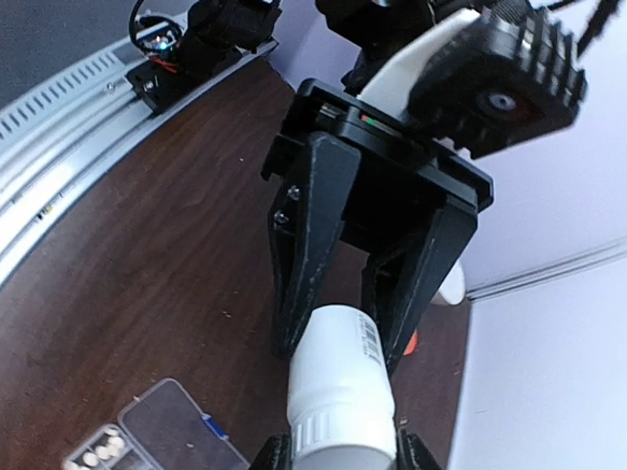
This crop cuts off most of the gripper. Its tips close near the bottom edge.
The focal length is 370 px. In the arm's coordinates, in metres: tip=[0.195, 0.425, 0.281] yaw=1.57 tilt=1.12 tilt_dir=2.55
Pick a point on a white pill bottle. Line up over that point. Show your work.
White pill bottle: pixel (341, 408)
Going straight down, the gripper lands at: (344, 450)
Gap right in the image ≈ -0.009 m
Gap up in the image ≈ 0.012 m
Image right, in the arm's axes = (cos(yaw), sin(yaw)) = (cos(1.57), sin(1.57)) = (0.001, 1.000)
Image up, in the arm's axes = (-sin(yaw), cos(yaw)) = (-1.000, 0.001)
Move = gap right × image right + gap up × image up = -0.009 × (0.001, 1.000) + 0.012 × (-1.000, 0.001) = (-0.012, -0.009) m
Target = tip + move = (0.195, 0.425) + (-0.012, -0.009) = (0.183, 0.416) m
Length of the move = √((-0.012)² + (-0.009)²) = 0.015 m
Lined up already (within 0.02 m)? 0.015 < 0.02, so yes
